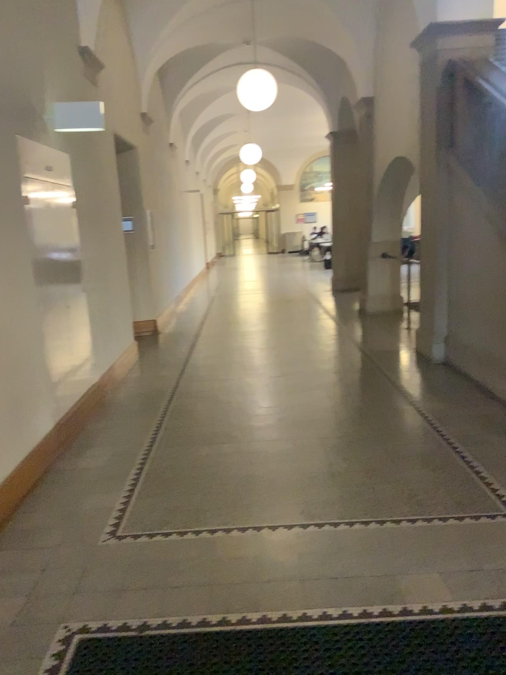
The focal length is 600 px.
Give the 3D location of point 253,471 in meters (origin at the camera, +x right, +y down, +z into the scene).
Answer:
(0.01, 0.85, 3.76)

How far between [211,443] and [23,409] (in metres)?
1.31

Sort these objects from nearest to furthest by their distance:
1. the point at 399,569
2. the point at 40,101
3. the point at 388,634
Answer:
the point at 388,634, the point at 399,569, the point at 40,101

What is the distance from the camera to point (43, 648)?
7.41 feet

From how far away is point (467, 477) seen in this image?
11.5ft

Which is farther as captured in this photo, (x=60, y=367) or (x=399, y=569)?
(x=60, y=367)

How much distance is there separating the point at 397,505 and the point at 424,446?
2.89 feet

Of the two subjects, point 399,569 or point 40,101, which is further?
point 40,101

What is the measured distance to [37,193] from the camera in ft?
13.5

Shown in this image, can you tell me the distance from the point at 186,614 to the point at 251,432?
2088mm

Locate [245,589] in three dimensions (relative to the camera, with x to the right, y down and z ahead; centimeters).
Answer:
(-3, 108, 255)

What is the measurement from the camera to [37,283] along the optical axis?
13.2 ft

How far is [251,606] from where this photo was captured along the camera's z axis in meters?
2.44

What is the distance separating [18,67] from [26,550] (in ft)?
9.88

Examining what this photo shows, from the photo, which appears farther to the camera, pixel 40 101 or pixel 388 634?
pixel 40 101

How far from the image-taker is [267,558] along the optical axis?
2.78m

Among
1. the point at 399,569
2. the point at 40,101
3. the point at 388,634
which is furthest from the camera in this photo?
the point at 40,101

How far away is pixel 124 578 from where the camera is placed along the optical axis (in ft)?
8.79

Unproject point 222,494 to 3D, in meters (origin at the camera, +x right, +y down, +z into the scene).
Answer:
(-0.18, 0.92, 3.48)

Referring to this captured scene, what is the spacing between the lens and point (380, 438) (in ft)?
13.8

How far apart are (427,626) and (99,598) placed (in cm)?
135

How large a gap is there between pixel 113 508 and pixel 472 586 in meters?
1.91

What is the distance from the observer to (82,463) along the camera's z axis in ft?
13.1
